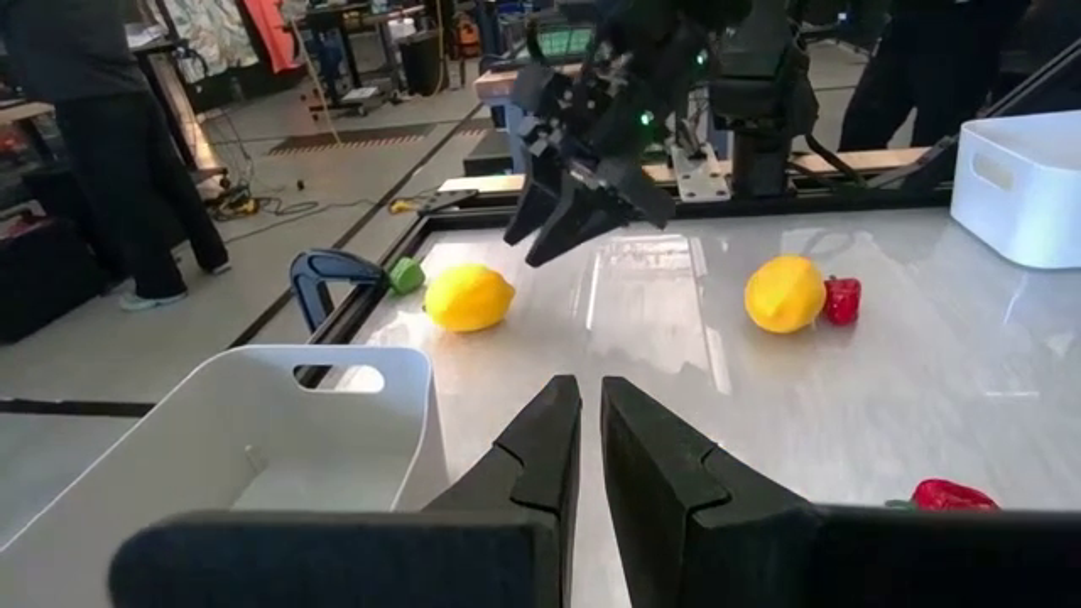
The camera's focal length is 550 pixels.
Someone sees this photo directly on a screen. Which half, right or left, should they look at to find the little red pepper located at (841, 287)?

right

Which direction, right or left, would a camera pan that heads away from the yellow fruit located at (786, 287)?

left

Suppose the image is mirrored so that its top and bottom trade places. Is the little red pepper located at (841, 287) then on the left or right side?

right

